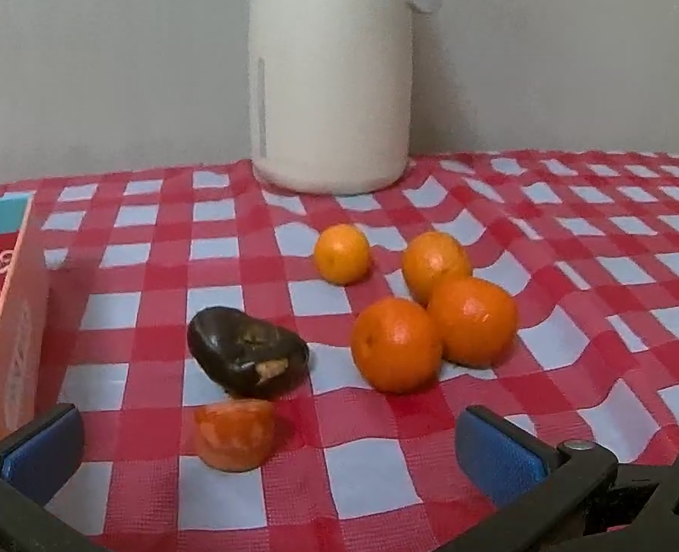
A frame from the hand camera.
### Find the distance between the dark brown fruit seen at (245, 350) and the camera. Roughly is fine. Reply in plain English.
9 inches or so.

### depth of the small red fruit seen at (235, 434)
Roughly is fine. Reply in plain English.
Its depth is about 7 inches.

### Could you figure out which of the spot at pixel (136, 127) and the spot at pixel (30, 416) is farther away? Reply in plain English.
The spot at pixel (136, 127), by depth.

### closest to cam between the spot at pixel (302, 528) and the spot at pixel (29, 319)? Reply in plain English.
It's the spot at pixel (302, 528).

